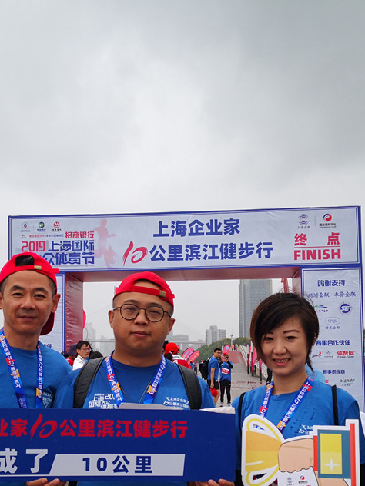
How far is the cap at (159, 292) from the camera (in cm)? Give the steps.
Endpoints: (115, 287), (174, 295)
True span ≈ 17.0 cm
Apparent span = √((174 − 115)² + (295 − 287)²) = 60 px
Focal length ≈ 680 px
Depth = focal length × true span ÷ apparent span = 680 × 17.0 ÷ 60 = 192.7 cm
